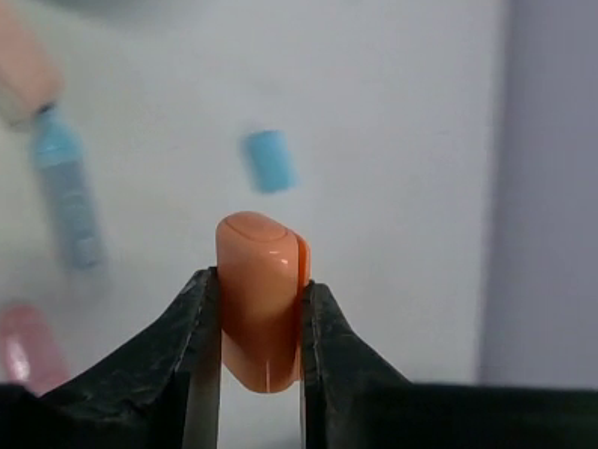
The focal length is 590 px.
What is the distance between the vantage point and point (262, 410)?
438 millimetres

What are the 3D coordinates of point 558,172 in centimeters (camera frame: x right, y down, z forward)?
(29.7, -6.0, 68.2)

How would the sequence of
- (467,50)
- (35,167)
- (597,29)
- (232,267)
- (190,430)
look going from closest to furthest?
(190,430) → (232,267) → (35,167) → (597,29) → (467,50)

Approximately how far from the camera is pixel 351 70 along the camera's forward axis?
547mm

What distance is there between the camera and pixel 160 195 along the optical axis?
0.369m

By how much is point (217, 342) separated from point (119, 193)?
235 millimetres

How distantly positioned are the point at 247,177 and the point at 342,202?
0.405 feet

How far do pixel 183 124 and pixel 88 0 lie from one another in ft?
0.303

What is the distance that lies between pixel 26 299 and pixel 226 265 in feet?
0.675

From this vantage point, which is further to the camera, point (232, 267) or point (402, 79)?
point (402, 79)

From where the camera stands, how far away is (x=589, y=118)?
0.667 meters

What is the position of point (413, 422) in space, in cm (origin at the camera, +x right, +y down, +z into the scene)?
(0.7, 1.3, 3.8)

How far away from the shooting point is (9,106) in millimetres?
296

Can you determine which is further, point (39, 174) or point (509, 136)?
point (509, 136)

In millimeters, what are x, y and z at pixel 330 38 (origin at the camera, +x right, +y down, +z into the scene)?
(28, -164, 523)

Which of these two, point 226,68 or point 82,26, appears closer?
point 82,26

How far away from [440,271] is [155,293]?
402 millimetres

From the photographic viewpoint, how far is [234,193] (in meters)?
0.421

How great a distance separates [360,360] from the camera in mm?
92

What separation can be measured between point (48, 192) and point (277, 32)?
0.235 meters

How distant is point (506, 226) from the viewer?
2.336 ft

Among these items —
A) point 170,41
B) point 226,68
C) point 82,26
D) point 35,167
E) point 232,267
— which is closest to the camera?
point 232,267

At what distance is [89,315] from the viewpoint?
0.327 metres
